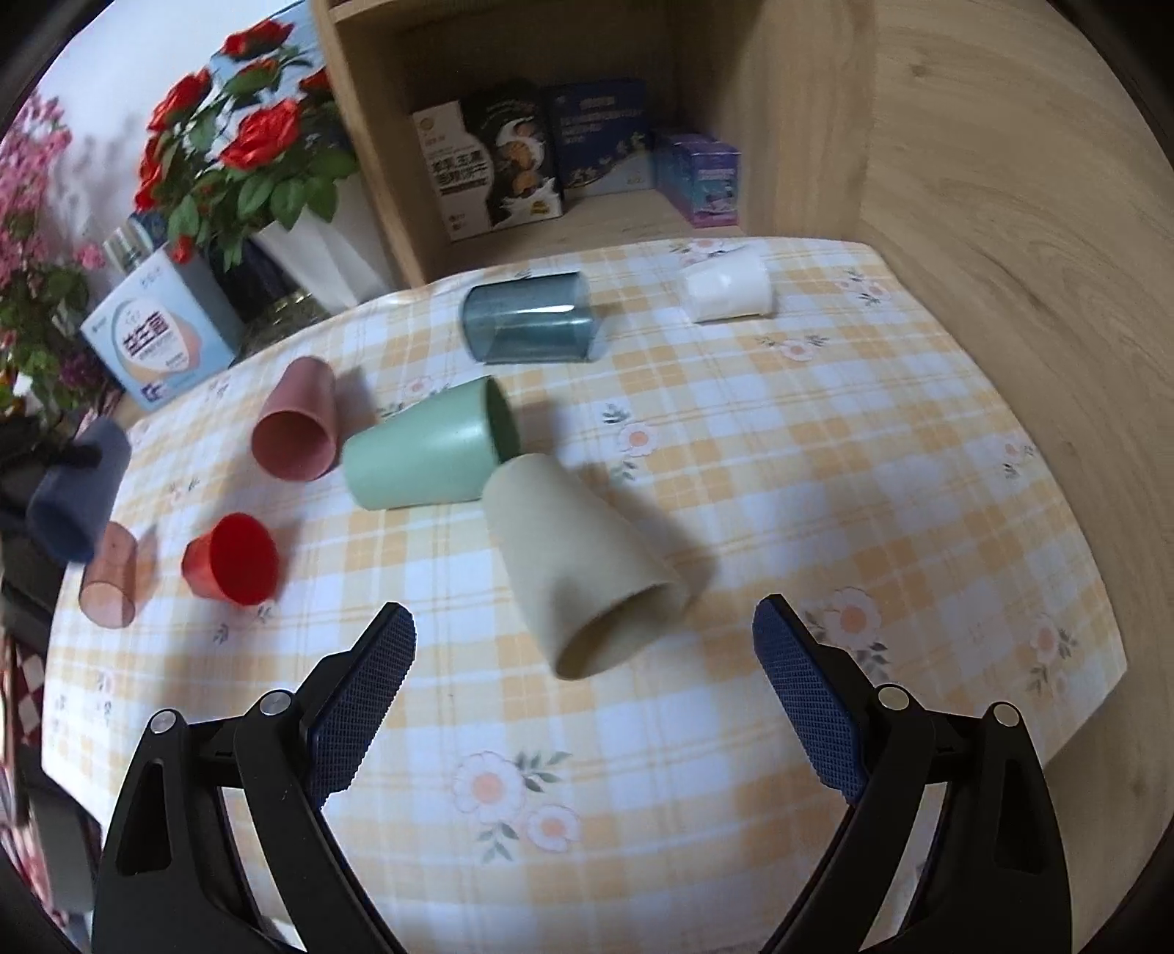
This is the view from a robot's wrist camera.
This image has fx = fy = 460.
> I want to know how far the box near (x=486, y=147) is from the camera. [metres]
Somewhere near 0.488 metres.
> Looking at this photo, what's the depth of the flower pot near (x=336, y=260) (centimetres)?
It's about 40.4 centimetres away.
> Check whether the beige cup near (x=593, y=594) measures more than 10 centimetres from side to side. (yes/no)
no
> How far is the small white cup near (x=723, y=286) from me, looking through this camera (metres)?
Close to 0.330 metres.
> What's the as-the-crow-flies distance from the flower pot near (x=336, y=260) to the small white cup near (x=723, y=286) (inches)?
approx 15.9 inches
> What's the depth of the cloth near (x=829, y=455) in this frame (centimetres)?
Estimated at 27.6 centimetres.
